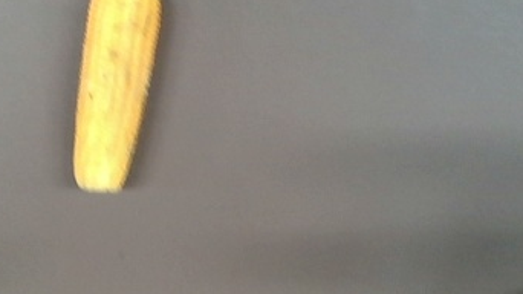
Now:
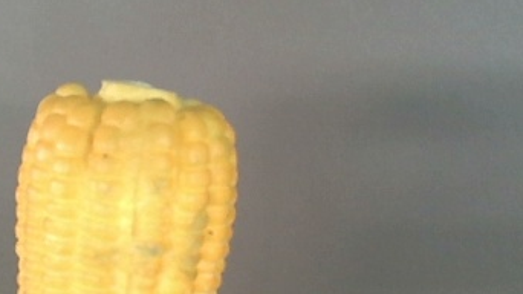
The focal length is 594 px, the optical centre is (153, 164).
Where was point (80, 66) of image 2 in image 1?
out of view
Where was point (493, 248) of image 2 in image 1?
[364, 125]
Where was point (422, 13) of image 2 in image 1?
out of view
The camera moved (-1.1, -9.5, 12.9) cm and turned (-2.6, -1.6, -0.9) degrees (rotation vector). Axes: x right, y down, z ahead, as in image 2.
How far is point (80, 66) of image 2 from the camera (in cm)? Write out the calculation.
Same point in image 1: out of view, so can't triangulate
Estimated depth ≈ 31.7 cm
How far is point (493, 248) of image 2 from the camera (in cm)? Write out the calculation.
Same point in image 1: (364, 125)
Lens distortion: small
With the camera's turn undone = (364, 125) rotated by (2.6, 1.6, 0.9) degrees = (385, 101)
Shift in y = 101 − 248 = -147 px
Pixels from centre = 101 − 164 = -63 px
Depth = (focal length × move down − pixels from centre × move ahead) / shift = (594 × (-9.5) − (-63) × 12.9) / (-147) = (-5643 − (-812.7)) / (-147) = -4830.3 / (-147) = 32.9 cm
